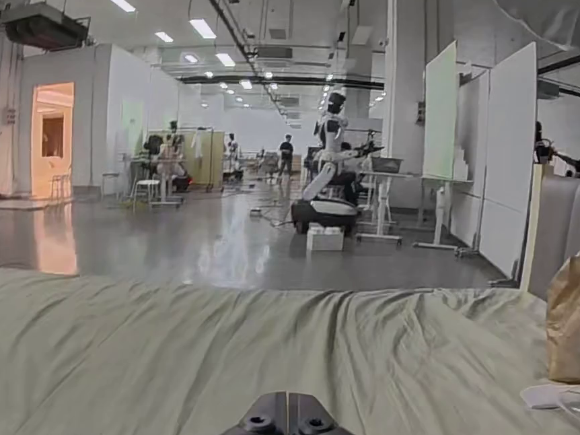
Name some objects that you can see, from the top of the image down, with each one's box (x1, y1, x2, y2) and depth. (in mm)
ceiling air conditioner: [0, 3, 88, 51], 5101 mm
white board: [423, 41, 459, 180], 3812 mm
white board: [478, 42, 536, 275], 2568 mm
white board: [449, 70, 490, 246], 3511 mm
white board: [115, 97, 144, 156], 6897 mm

